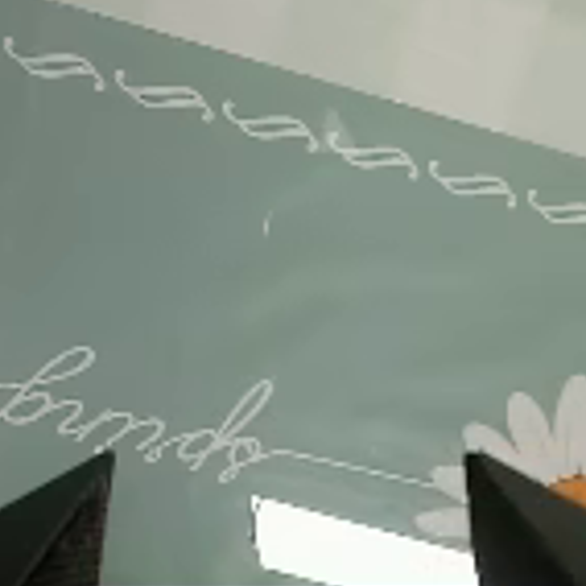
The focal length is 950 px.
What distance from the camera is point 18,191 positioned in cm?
31.8

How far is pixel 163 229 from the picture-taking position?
325 mm

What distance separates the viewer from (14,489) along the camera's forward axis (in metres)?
0.36

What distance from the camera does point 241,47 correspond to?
0.995ft

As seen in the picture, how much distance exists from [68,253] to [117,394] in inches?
2.22

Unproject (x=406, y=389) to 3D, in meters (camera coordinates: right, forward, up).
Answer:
(0.042, 0.351, -0.036)

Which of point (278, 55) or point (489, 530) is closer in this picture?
point (489, 530)

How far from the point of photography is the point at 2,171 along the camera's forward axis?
315 millimetres

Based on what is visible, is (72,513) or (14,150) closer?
(72,513)

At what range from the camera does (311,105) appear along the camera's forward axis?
12.27 inches

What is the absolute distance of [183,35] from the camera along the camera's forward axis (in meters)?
0.30

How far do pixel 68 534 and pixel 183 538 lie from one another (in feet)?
0.71

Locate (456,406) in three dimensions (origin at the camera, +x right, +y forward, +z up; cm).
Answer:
(6.1, 35.5, -4.3)

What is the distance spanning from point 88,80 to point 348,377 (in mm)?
139

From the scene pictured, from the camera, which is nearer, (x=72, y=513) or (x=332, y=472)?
(x=72, y=513)

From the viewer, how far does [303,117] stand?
313mm

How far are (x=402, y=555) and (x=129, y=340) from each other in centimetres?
14.0

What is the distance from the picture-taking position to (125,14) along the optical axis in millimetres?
298

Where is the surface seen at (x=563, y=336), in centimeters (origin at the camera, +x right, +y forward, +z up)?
(9.9, 34.6, -1.6)

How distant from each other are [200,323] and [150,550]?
10.0 cm
